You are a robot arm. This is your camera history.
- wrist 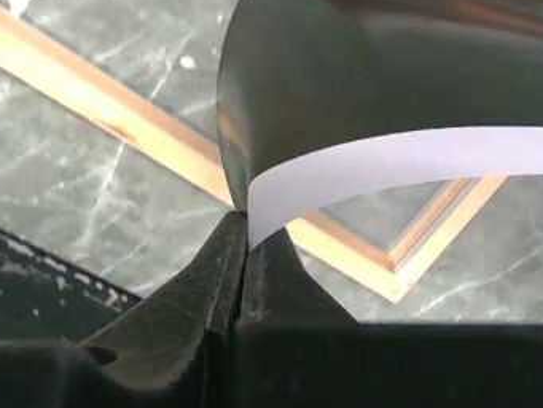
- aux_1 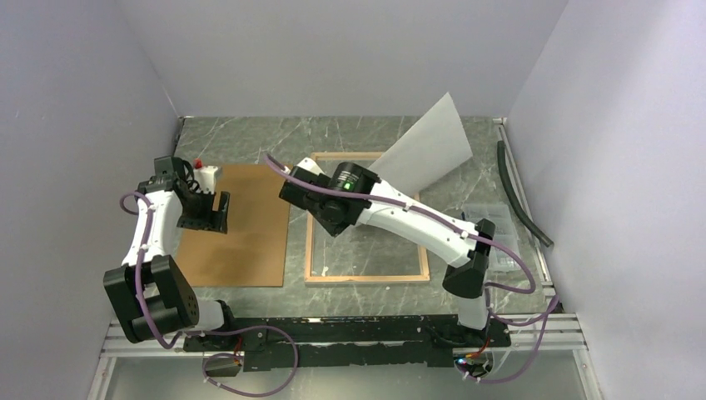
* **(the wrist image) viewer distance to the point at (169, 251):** 41.3 centimetres
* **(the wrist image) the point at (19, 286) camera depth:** 39.8 centimetres
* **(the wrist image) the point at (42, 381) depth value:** 3.4 centimetres
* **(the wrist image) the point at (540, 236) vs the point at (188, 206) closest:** the point at (188, 206)
